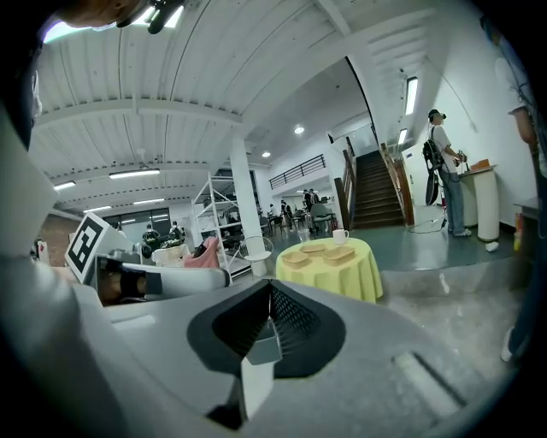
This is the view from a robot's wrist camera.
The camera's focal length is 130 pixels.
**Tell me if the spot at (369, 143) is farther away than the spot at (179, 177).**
Yes

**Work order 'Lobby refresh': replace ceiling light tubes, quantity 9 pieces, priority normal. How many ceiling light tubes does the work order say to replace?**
The work order says to replace 9 pieces.

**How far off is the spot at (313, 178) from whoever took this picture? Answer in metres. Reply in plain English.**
Somewhere near 7.25 m.

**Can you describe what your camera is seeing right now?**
I see a large, bright indoor space with my gripper in the foreground, a small cloth-covered round table ahead, a staircase behind it, and a few people around the room.

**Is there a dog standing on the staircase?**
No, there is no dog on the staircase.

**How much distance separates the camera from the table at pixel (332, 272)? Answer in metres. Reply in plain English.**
Roughly 0.52 m from the viewpoint.

